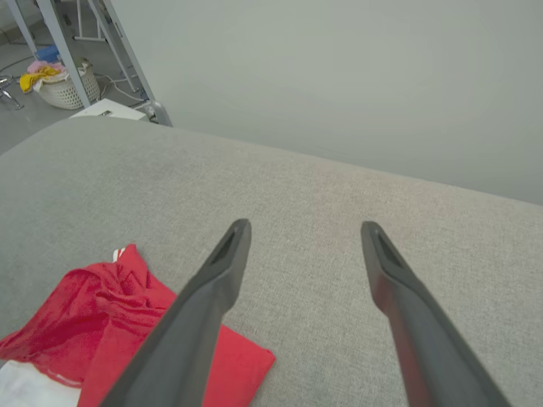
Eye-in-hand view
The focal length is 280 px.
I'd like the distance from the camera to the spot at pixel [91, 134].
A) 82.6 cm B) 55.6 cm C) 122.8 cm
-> B
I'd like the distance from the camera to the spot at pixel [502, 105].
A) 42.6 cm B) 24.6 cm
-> A
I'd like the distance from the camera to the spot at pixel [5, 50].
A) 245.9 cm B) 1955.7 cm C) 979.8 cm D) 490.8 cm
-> A
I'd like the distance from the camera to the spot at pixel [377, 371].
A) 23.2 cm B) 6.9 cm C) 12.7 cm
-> A
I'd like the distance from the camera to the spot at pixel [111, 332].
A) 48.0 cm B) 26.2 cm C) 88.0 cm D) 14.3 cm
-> B
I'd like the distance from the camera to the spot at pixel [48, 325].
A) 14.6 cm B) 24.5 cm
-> B
